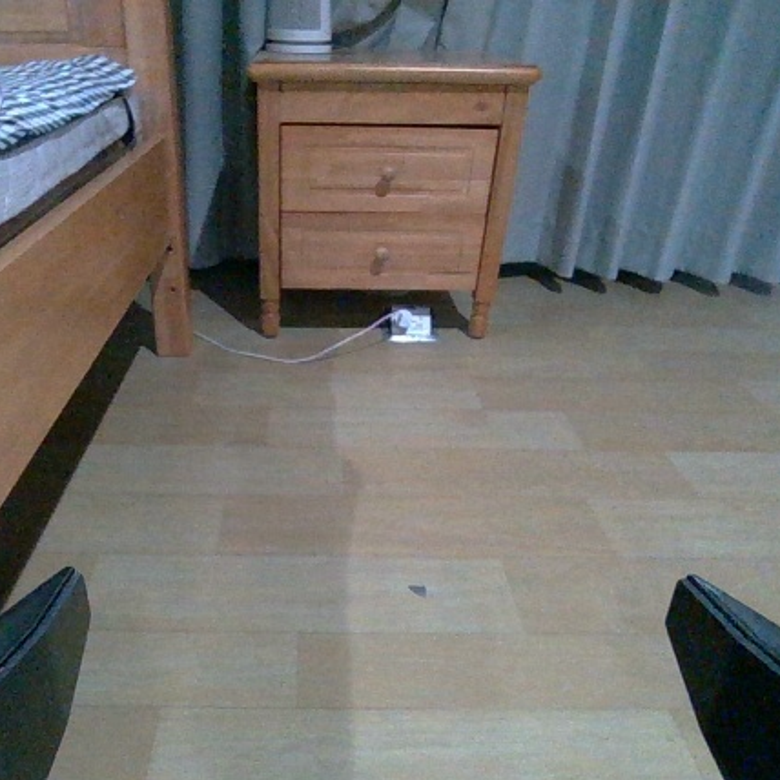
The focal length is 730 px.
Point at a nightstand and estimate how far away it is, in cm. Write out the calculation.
Pixel: (389, 153)
Edges: (259, 194), (511, 194)
Size in pixels = 511 − 259 = 252 px
Actual size ≈ 44.5 cm
Distance from the camera = focal length × actual size / size in pixels = 730 × 44.5 / 252 = 128.9 cm
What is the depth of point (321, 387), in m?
1.262
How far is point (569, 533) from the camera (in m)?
0.933
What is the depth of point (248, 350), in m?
1.387
